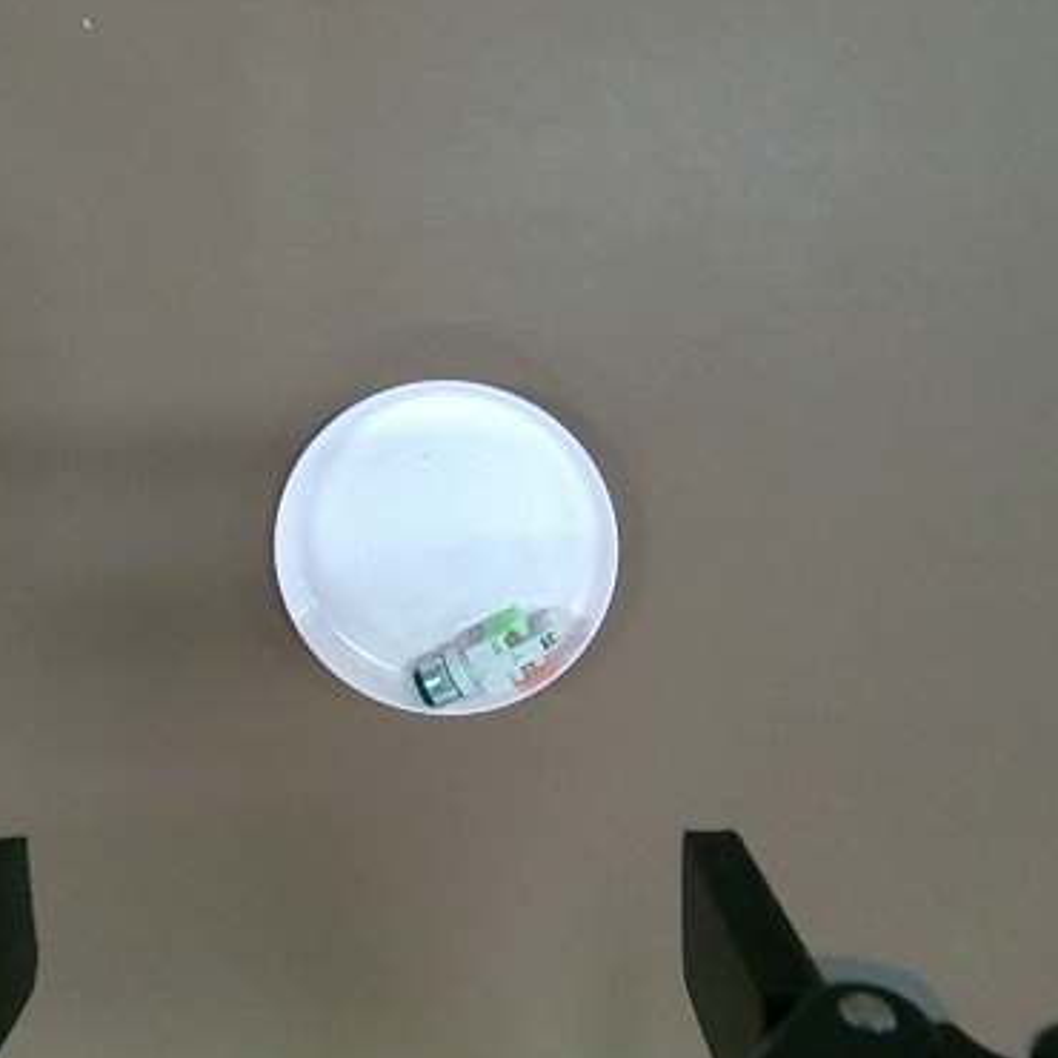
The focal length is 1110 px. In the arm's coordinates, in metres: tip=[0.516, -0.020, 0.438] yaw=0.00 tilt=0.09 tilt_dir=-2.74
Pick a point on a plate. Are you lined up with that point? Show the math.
Plate: pixel (444, 518)
Going straight down, the gripper lands at: (468, 440)
Error right in the image ≈ -0.013 m
Error up in the image ≈ -0.044 m
Image right, in the arm's axes = (cos(yaw), sin(yaw)) = (cos(0.00), sin(0.00)) = (1.000, 0.000)
Image up, in the arm's axes = (-sin(yaw), cos(yaw)) = (0.000, 1.000)
Move = error right × image right + error up × image up = -0.013 × (1.000, 0.000) + (-0.044) × (0.000, 1.000) = (-0.013, -0.044) m
Goal = tip + move = (0.516, -0.020) + (-0.013, -0.044) = (0.503, -0.064) m
Distance to move = √((-0.013)² + (-0.044)²) = 0.046 m
Lined up (within 0.02 m)? 0.046 ≥ 0.02, so no
